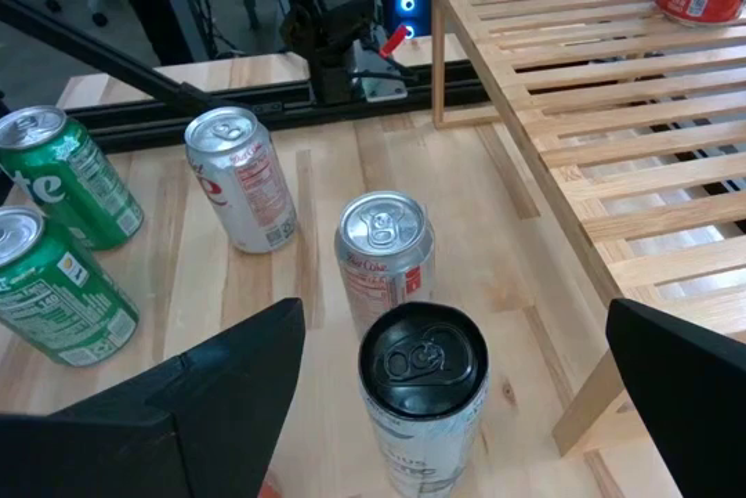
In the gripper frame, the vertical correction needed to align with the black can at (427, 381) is 5.9 cm down.
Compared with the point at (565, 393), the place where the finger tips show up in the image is higher.
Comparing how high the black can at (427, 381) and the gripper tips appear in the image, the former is lower.
